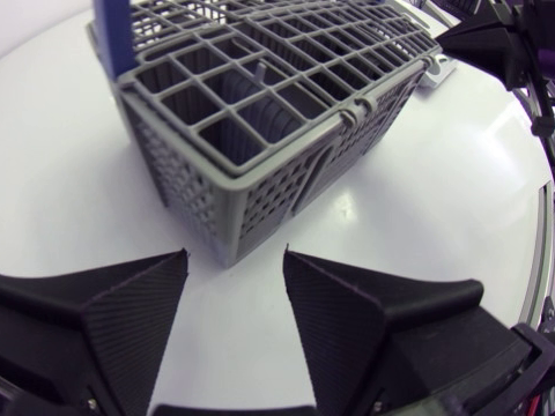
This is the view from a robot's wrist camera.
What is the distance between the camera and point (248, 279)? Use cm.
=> 17.2 cm
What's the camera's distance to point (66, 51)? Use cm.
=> 24.7 cm
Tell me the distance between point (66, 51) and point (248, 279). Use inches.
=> 16.4 in
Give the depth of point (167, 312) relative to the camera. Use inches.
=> 3.2 in
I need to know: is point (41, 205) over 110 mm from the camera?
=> Yes
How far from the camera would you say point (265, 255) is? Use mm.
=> 181 mm
